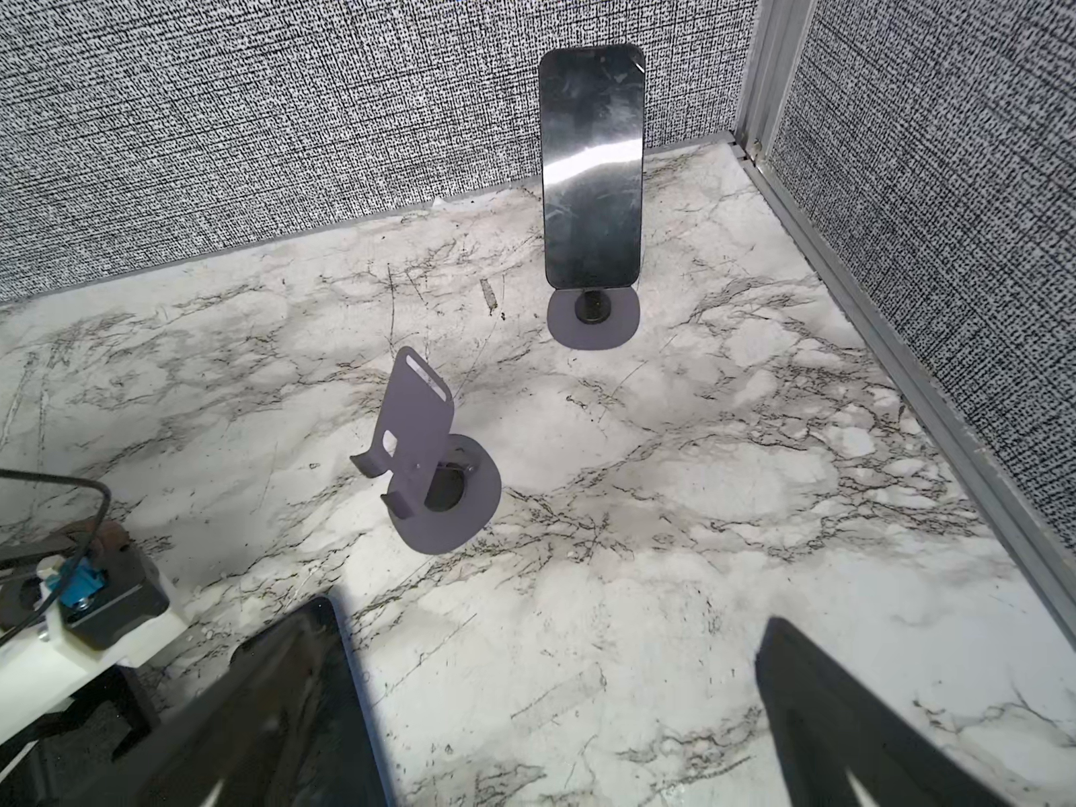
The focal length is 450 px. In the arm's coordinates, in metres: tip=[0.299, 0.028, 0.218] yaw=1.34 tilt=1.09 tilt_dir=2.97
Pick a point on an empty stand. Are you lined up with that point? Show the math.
Empty stand: pixel (432, 469)
Going straight down, the gripper lands at: (585, 706)
Offset right in the picture: about -0.081 m
Offset up in the picture: about 0.106 m
Picture right, in the arm's axes = (cos(yaw), sin(yaw)) = (cos(1.34), sin(1.34)) = (0.229, 0.973)
Picture up, in the arm's axes = (-sin(yaw), cos(yaw)) = (-0.973, 0.229)
Move = offset right * picture right + offset up * picture up = -0.081 * (0.229, 0.973) + 0.106 * (-0.973, 0.229) = (-0.122, -0.055) m
Goal = tip + move = (0.299, 0.028) + (-0.122, -0.055) = (0.177, -0.027) m
Length of the move = sqrt((-0.122)^2 + (-0.055)^2) = 0.134 m
Lined up (within 0.02 m)? 0.134 >= 0.02, so no
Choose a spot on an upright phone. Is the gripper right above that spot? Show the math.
Upright phone: pixel (592, 167)
Going straight down, the gripper lands at: (585, 706)
Offset right in the picture: about 0.025 m
Offset up in the picture: about 0.295 m
Picture right, in the arm's axes = (cos(yaw), sin(yaw)) = (cos(1.34), sin(1.34)) = (0.229, 0.973)
Picture up, in the arm's axes = (-sin(yaw), cos(yaw)) = (-0.973, 0.229)
Move = offset right * picture right + offset up * picture up = 0.025 * (0.229, 0.973) + 0.295 * (-0.973, 0.229) = (-0.281, 0.092) m
Goal = tip + move = (0.299, 0.028) + (-0.281, 0.092) = (0.018, 0.120) m
Length of the move = sqrt((-0.281)^2 + 0.092^2) = 0.296 m
Lined up (within 0.02 m)? 0.296 >= 0.02, so no
